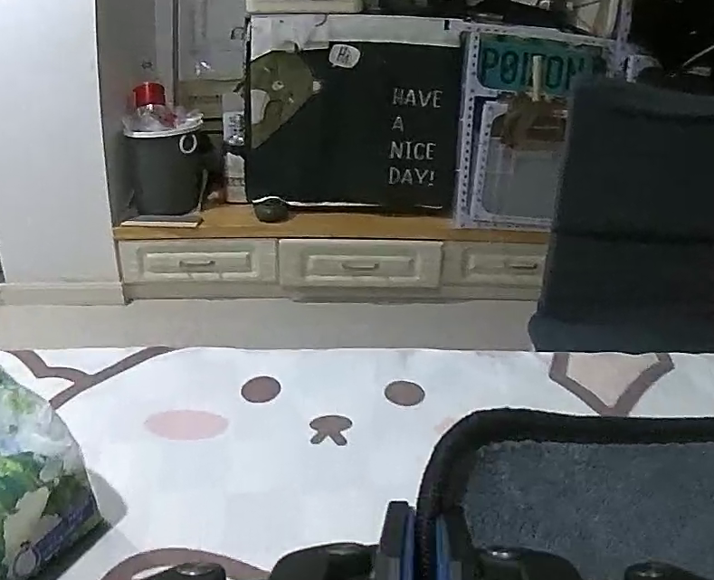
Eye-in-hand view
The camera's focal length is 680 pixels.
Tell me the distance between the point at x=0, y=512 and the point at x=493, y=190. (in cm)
about 180.8 cm

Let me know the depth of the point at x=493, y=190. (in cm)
about 192.5 cm

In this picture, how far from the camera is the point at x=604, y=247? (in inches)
about 42.0 in

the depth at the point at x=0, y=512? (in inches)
about 9.5 in

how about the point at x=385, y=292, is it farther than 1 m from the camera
yes

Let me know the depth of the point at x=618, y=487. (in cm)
about 16.6 cm

